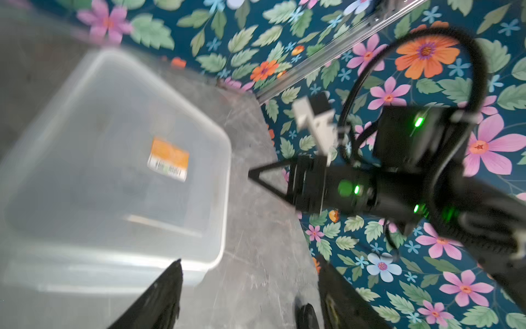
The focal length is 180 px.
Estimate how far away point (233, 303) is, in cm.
29.4
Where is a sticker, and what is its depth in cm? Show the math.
Location: (168, 159)
Opposite edges: (164, 174), (174, 146)
Span in pixels = sqrt((174 - 164)^2 + (174 - 146)^2) = 30 px
Physical span ≈ 4.6 cm
Depth = focal length * physical span / span in pixels = 180 * 4.6 / 30 = 27.6 cm
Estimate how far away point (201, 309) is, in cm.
24.8
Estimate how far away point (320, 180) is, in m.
0.198
